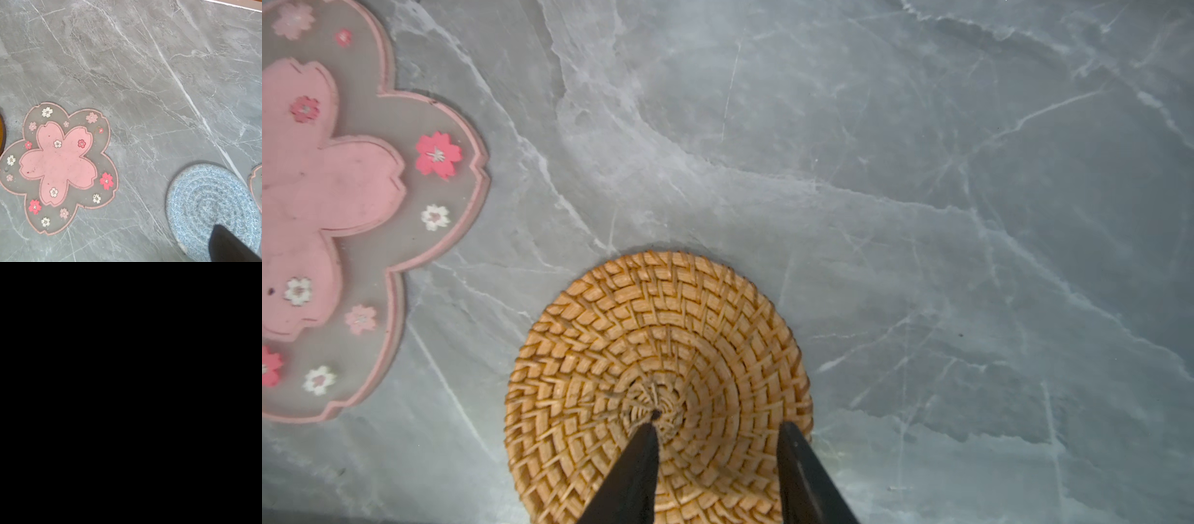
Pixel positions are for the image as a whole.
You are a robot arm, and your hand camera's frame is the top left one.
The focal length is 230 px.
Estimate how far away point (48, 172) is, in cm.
29.3
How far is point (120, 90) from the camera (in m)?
0.330
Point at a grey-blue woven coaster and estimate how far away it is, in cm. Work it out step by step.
Location: (204, 205)
Endpoints: (171, 230), (251, 196)
Size in pixels = √((251 − 171)² + (230 − 196)²) = 87 px
Actual size ≈ 10.4 cm
Depth = focal length × actual size / size in pixels = 230 × 10.4 / 87 = 27.5 cm
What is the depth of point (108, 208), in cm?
27.6
